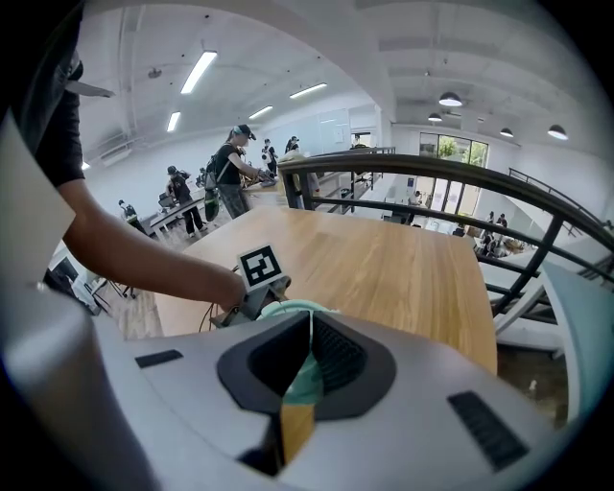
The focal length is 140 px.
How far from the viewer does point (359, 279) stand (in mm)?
363

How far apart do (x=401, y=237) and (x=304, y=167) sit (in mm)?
607

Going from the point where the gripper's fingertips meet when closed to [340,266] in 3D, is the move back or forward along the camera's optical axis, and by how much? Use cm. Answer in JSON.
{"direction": "forward", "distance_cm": 30.3}

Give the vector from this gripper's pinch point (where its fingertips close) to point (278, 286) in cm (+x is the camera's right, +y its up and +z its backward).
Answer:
(-4.2, -1.1, -10.1)

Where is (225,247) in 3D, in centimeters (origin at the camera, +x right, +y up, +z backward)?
(-36.9, -2.1, -56.9)

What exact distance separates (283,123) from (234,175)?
5.343m

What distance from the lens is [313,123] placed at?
4377 mm

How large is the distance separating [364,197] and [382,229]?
213.2cm

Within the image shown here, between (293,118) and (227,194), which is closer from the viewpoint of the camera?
(227,194)

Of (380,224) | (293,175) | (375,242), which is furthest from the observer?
(293,175)

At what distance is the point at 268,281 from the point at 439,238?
60.0 centimetres

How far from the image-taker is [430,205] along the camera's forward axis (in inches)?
229.99

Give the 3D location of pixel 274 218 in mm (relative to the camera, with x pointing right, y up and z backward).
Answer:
(-197, 133, -750)

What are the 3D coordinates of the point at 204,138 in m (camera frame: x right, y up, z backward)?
(-4.062, 3.972, -4.028)

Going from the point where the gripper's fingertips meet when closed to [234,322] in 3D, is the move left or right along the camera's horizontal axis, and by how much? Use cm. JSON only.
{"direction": "left", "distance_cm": 10.5}

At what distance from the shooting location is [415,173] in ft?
1.609

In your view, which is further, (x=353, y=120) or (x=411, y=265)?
(x=353, y=120)

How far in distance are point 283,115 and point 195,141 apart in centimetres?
353.2

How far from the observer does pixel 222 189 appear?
143.3 cm

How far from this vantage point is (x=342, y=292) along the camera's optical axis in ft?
1.120

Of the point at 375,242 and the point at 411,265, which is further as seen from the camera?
the point at 375,242

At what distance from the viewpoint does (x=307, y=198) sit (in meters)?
0.869

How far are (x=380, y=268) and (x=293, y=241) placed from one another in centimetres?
32.0

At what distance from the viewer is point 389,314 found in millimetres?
275

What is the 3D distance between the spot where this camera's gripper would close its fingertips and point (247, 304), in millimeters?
114

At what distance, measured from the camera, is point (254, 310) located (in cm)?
17.7

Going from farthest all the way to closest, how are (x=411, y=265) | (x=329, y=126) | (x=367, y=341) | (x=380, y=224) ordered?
(x=329, y=126), (x=380, y=224), (x=411, y=265), (x=367, y=341)
